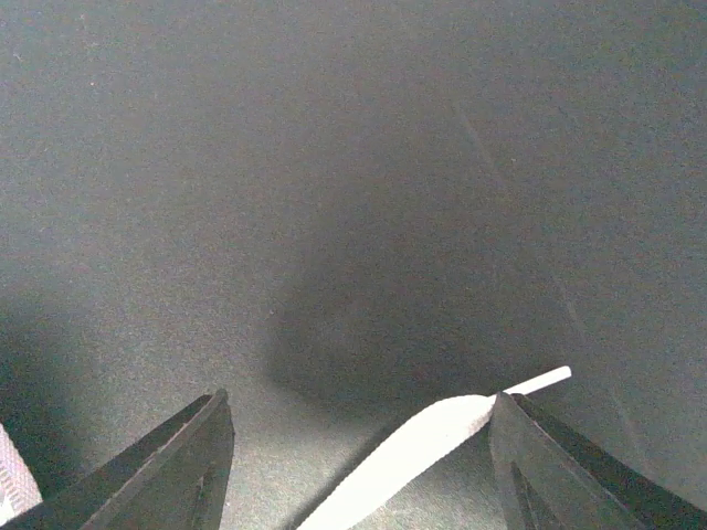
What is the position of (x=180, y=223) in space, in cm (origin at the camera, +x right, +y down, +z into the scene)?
(-4.6, -1.2, 11.7)

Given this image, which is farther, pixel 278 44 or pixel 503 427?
pixel 278 44

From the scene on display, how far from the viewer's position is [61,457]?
12.4cm

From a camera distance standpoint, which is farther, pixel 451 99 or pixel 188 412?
pixel 451 99

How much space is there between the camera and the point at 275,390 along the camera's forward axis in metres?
0.111

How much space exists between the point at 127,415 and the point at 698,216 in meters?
0.150

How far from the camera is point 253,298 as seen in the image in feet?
0.370

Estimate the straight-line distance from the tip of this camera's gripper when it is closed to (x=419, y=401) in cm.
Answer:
1.6

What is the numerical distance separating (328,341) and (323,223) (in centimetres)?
3.0

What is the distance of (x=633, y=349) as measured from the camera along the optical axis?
9.5 cm

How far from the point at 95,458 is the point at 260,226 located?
8.2 centimetres

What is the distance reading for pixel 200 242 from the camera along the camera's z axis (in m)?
0.116

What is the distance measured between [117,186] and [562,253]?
11.8cm

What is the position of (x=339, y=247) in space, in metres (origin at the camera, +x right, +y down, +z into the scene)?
(-0.002, -0.005, 0.108)

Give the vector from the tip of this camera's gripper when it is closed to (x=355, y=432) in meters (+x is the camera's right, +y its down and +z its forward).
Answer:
(-0.001, 0.008, 0.011)

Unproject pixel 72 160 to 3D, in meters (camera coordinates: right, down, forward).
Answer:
(-0.081, -0.031, 0.125)

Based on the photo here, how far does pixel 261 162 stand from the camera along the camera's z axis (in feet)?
0.371

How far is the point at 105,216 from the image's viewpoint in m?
0.122

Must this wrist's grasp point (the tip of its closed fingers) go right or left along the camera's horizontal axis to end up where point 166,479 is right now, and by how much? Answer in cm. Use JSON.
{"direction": "left", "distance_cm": 3.0}

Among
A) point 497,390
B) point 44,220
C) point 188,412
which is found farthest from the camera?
point 44,220

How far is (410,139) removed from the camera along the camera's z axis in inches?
4.15

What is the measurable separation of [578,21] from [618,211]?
0.147 ft

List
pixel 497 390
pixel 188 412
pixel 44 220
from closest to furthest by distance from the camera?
pixel 188 412, pixel 497 390, pixel 44 220

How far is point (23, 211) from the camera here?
0.418ft

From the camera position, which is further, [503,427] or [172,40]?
[172,40]

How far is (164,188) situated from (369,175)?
0.057m

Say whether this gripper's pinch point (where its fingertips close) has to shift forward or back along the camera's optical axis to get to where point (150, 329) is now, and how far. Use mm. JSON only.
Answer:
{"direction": "forward", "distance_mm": 23}
